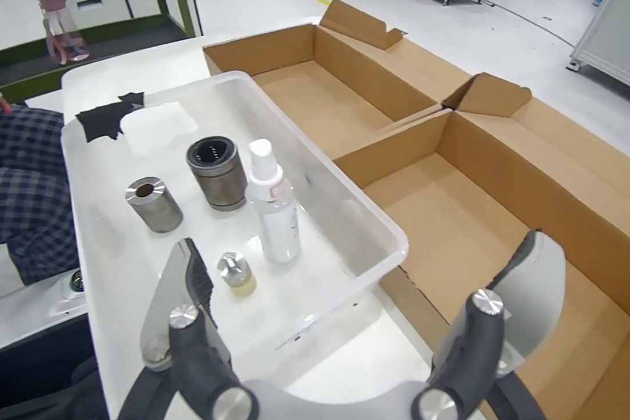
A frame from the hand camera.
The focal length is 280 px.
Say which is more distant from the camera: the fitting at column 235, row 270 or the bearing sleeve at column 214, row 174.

the bearing sleeve

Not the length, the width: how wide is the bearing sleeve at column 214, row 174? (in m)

0.047 meters

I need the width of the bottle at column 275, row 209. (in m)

0.033 meters

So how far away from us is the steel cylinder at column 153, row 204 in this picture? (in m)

0.274 meters

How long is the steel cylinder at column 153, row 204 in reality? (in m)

0.062 meters

